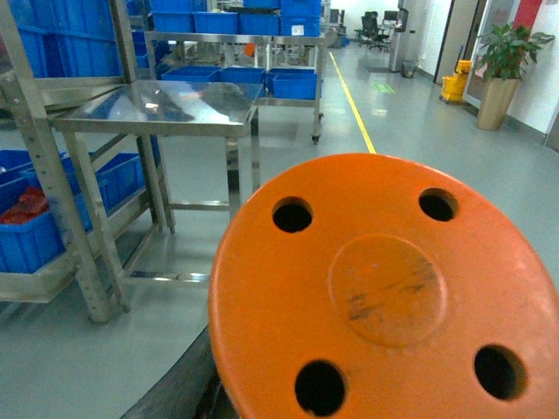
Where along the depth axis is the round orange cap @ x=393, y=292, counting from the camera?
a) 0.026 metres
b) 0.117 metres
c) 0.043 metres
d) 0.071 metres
d) 0.071 metres
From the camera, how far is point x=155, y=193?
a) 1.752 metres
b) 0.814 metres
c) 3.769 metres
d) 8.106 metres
a) 1.752 metres
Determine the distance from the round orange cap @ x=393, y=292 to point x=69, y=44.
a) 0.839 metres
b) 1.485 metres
b) 1.485 metres
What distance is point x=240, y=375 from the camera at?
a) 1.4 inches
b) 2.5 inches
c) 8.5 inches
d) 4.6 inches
b) 2.5 inches
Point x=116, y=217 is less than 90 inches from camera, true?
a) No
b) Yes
b) Yes
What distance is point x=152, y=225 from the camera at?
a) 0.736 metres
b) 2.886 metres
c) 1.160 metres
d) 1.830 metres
d) 1.830 metres
